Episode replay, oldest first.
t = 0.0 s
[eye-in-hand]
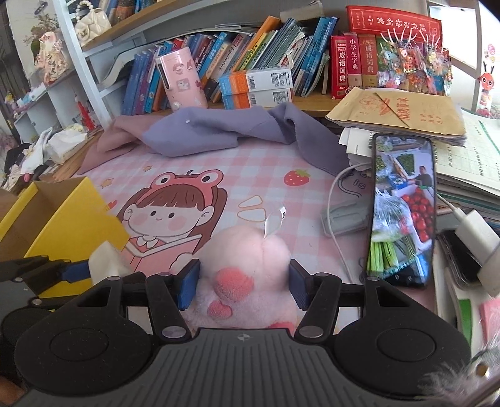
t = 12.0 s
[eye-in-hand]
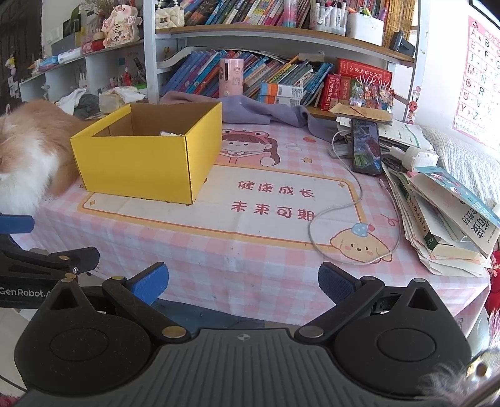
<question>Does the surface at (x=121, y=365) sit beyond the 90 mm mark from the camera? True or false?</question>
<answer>false</answer>
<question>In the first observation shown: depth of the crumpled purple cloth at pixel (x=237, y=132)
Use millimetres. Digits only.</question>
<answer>409</answer>
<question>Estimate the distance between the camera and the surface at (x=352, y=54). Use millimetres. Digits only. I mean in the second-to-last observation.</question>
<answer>360</answer>
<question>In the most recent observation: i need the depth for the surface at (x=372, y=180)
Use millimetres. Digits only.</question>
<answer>466</answer>
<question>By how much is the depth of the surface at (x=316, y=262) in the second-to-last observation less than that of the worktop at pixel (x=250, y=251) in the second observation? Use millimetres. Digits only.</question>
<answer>71</answer>
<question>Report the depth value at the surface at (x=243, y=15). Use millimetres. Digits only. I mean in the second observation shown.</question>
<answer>607</answer>
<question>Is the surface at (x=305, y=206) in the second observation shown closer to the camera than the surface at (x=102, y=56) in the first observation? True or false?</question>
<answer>true</answer>
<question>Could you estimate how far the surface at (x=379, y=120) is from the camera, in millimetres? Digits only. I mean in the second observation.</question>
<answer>508</answer>
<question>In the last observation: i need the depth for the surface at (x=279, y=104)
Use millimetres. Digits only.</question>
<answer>734</answer>
